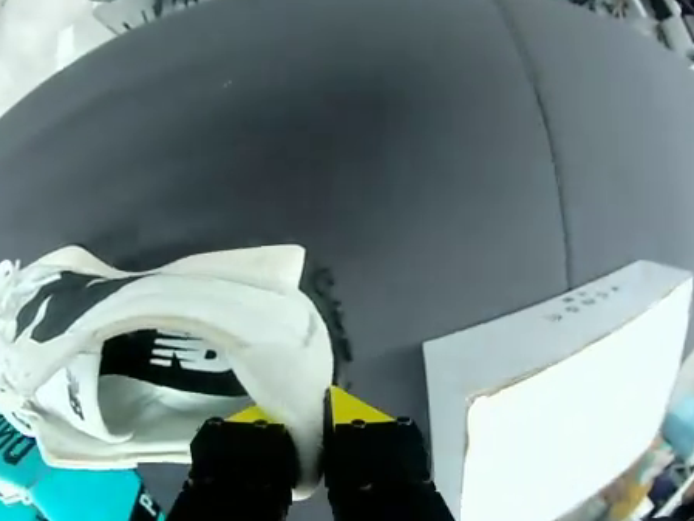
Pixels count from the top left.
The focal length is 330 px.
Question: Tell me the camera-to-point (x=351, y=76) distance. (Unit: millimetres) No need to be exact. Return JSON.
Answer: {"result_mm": 261}

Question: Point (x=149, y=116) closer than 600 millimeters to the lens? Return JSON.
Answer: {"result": true}

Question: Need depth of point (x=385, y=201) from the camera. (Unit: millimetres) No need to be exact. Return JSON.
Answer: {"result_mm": 280}

